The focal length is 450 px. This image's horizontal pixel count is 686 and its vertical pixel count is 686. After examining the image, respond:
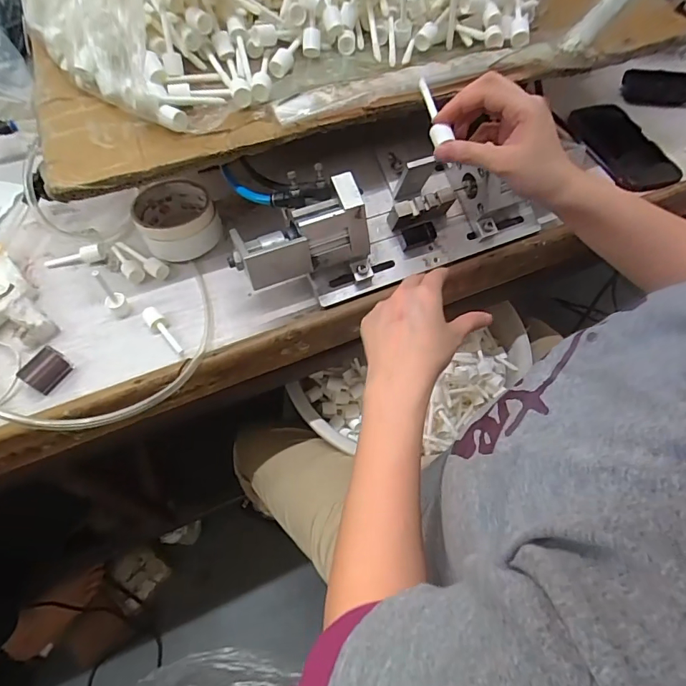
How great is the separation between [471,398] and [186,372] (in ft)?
1.308

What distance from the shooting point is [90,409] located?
423mm

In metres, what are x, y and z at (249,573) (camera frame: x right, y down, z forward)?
(-0.218, 0.537, 1.055)

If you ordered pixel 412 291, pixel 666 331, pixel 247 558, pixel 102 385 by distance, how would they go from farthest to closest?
1. pixel 247 558
2. pixel 102 385
3. pixel 412 291
4. pixel 666 331

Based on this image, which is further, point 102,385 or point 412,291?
point 102,385

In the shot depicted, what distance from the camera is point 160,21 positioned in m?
0.452

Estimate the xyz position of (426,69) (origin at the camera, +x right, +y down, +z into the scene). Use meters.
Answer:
(0.083, -0.273, 0.451)

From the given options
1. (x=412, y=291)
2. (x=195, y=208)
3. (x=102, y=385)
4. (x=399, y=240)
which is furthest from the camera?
(x=195, y=208)

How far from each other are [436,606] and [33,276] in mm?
539

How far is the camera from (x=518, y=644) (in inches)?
5.26

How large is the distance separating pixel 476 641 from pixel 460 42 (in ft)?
1.801

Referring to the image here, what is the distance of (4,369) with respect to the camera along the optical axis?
1.475 ft

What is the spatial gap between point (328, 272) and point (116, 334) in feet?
0.751

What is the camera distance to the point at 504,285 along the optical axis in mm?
584

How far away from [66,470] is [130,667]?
0.662 m

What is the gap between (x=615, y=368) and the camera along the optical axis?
24.9 centimetres

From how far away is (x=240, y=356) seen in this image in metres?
0.461

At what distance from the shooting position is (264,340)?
46.1 cm

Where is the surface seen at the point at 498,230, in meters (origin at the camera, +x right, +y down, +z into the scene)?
(0.179, -0.130, 0.523)

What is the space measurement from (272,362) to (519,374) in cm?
36.5

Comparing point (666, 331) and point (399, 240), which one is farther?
point (399, 240)

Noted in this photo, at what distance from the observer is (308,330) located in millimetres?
474
